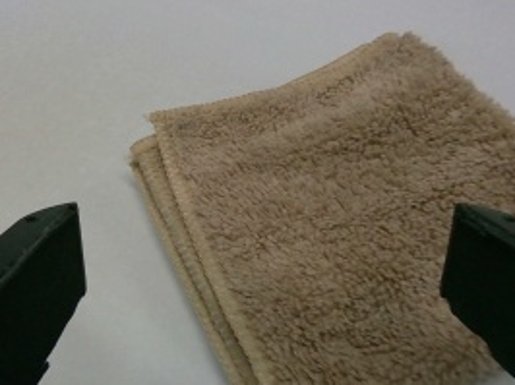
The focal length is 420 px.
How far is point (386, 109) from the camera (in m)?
0.16
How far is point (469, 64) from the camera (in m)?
0.19
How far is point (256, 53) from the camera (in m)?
0.22
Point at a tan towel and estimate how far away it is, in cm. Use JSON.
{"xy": [304, 177], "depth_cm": 15.0}
